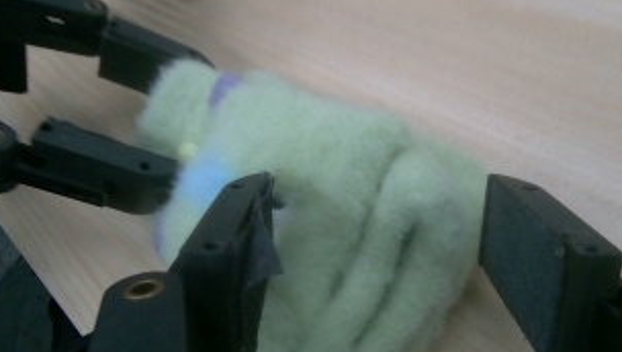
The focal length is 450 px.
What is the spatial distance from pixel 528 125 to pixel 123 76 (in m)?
0.144

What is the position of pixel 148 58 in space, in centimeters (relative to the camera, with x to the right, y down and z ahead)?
(-5.8, -4.2, 16.3)

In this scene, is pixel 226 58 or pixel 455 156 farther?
pixel 226 58

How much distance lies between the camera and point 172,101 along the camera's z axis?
0.145 m

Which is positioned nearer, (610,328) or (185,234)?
(610,328)

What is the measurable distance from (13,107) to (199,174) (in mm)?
211

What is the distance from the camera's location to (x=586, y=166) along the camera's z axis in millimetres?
124

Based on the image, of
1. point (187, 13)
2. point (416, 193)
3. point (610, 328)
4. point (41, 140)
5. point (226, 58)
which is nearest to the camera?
point (610, 328)

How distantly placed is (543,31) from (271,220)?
11.9cm

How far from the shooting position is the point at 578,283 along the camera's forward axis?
0.214 ft

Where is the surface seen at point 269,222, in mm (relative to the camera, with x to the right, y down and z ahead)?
(-8, 9, 90)

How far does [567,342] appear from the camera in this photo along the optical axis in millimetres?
68

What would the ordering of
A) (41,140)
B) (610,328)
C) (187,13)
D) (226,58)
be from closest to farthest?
(610,328) → (41,140) → (226,58) → (187,13)

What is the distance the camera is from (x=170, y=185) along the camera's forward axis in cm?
13.8

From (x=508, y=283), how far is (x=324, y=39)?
131mm

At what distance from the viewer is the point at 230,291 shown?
68 mm

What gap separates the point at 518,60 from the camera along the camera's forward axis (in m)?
0.146

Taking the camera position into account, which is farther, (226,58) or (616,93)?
(226,58)

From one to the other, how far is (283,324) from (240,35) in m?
0.142

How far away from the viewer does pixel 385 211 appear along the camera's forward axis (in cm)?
10.6

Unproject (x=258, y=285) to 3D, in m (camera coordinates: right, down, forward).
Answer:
(-0.009, 0.020, 0.082)

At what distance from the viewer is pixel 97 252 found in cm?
18.7

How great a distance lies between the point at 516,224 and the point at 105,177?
11.1 centimetres
